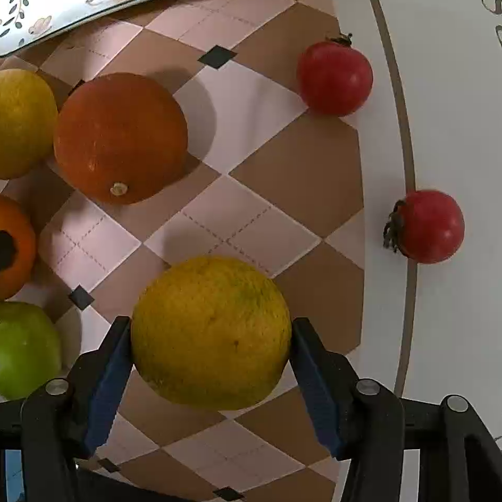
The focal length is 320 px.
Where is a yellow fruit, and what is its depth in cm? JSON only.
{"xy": [212, 325], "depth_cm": 9.0}
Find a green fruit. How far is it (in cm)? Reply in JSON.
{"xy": [17, 339], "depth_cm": 13.7}
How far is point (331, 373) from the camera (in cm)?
8.0
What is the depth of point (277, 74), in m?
0.13
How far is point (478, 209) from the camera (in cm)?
10.7
